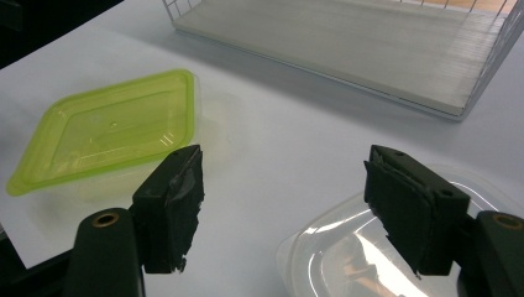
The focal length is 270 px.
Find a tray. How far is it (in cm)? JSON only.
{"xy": [105, 135], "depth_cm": 28.4}
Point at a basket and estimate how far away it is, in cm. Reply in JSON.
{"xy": [482, 79], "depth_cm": 20.4}
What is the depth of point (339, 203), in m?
0.21
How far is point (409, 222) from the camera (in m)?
0.07
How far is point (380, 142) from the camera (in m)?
0.24
